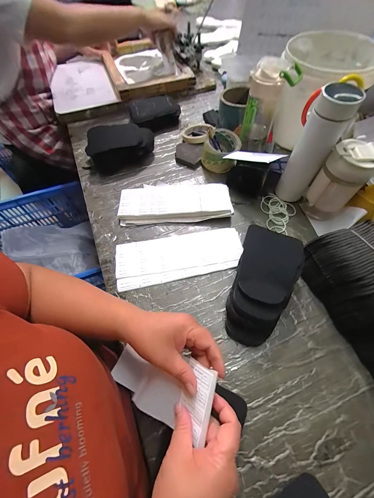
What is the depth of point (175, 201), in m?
0.509
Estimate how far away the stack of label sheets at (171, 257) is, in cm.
45.9
